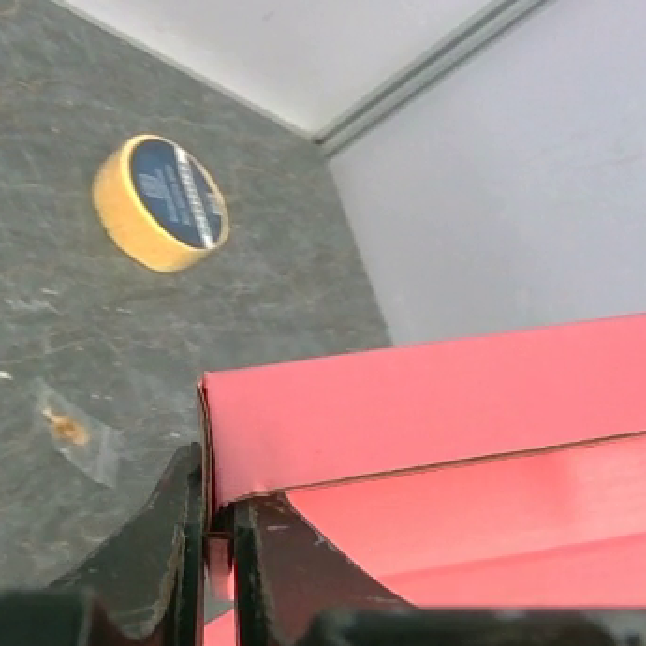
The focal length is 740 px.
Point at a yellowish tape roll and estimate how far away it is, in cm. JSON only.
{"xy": [158, 203], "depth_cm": 53.2}
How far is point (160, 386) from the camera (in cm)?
51.2
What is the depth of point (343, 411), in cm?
11.4
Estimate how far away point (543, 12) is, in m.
0.77
